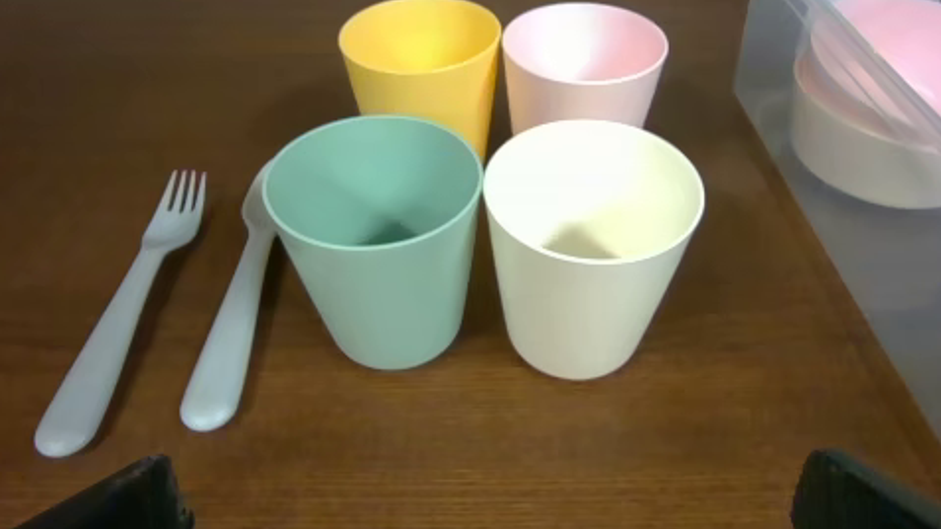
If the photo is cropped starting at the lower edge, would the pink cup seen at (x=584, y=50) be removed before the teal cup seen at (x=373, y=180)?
no
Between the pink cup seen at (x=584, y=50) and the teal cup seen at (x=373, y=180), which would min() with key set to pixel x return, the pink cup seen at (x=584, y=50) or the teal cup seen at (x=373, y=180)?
the teal cup
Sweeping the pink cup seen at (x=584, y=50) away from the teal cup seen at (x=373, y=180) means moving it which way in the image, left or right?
right
